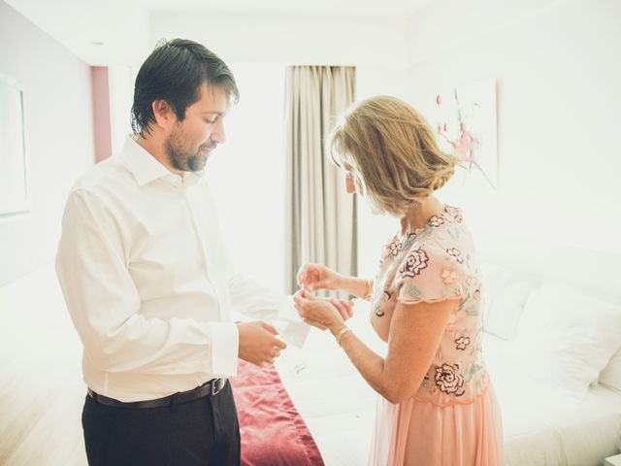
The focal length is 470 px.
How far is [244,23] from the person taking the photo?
3.97m

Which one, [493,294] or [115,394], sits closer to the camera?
[115,394]

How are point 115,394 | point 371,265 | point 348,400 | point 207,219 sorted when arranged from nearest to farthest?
point 115,394
point 207,219
point 348,400
point 371,265

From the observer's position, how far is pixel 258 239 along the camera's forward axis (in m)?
4.66

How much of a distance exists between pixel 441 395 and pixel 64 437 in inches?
79.0

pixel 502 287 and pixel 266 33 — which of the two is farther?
pixel 266 33

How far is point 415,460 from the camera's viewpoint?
4.17 ft

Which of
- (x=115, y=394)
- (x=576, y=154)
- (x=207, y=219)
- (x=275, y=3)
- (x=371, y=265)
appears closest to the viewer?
(x=115, y=394)

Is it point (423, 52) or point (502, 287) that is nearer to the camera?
point (502, 287)

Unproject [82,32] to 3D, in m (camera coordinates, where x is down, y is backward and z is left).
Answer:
(-1.32, -3.08, 1.50)

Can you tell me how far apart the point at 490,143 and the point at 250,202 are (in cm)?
233

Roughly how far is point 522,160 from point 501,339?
3.73 feet

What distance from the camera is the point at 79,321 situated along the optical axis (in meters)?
1.03

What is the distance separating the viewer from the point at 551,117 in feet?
8.93

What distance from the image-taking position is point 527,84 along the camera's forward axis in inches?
113

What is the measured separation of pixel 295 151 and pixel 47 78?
2.11 m

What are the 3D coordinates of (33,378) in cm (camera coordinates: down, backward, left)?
(75, -241, 143)

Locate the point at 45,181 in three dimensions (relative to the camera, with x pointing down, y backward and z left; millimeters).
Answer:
(-344, -3088, 1758)

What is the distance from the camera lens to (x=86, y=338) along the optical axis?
103 cm

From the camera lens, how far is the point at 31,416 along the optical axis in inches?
90.5

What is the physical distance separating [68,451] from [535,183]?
2.97 metres

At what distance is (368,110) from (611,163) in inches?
71.5

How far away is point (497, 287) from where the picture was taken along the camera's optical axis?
281 centimetres
